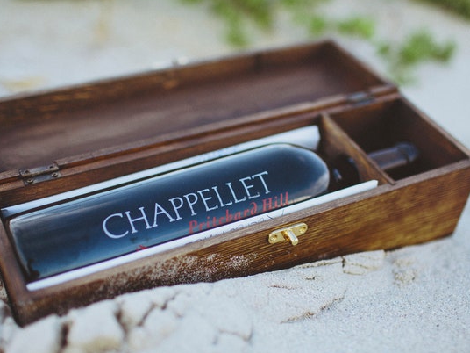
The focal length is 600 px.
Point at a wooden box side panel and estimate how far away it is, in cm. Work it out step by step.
Location: (260, 255)
Edge pixels: (18, 308), (467, 196)
Span in pixels = √((467 - 18)² + (308 - 196)²) = 463 px
Real span ≈ 32.1 cm
Depth = focal length × real span / span in pixels = 600 × 32.1 / 463 = 41.6 cm
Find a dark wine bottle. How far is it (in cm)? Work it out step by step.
Location: (173, 207)
Edge pixels: (15, 246), (394, 158)
Span in pixels = √((394 - 15)² + (246 - 158)²) = 389 px
Real span ≈ 25.7 cm
Depth = focal length × real span / span in pixels = 600 × 25.7 / 389 = 39.6 cm
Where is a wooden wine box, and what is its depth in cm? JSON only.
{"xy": [210, 125], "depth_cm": 47.1}
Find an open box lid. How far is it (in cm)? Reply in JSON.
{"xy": [155, 108], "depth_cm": 52.3}
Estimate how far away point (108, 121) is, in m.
0.506
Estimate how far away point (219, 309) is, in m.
0.374
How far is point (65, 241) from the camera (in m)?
0.376
